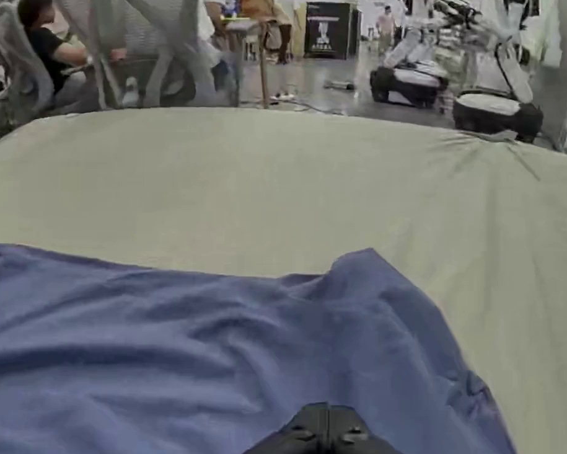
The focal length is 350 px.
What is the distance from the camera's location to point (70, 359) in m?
0.235

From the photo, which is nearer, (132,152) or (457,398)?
(457,398)

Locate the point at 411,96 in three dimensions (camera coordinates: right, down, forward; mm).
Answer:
(1195, -1283, 3115)

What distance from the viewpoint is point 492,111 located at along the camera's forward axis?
2162 millimetres

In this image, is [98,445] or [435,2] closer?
[98,445]

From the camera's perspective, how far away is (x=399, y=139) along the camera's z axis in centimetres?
69.6

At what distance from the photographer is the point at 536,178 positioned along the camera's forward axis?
0.541m

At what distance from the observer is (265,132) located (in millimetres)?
732

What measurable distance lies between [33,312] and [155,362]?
0.494 feet

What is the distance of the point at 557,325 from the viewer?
0.808ft

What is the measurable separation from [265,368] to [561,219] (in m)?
0.473

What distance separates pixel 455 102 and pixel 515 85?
0.510 metres

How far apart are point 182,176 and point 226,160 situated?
0.084m

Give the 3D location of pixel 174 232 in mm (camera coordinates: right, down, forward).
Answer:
(-127, 5, 399)

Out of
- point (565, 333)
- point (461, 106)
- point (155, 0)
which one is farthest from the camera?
point (461, 106)

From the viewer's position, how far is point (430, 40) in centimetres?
296.1

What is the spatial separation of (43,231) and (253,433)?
1.322ft

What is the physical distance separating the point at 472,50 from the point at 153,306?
3527 millimetres

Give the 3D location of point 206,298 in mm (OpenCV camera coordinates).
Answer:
(-64, 57, 279)

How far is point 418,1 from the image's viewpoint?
2.675 meters

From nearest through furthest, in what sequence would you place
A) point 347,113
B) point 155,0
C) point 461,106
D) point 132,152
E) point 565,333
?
point 565,333 → point 132,152 → point 155,0 → point 461,106 → point 347,113

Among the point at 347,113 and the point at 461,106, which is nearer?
the point at 461,106

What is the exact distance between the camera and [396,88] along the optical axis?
312.4 centimetres
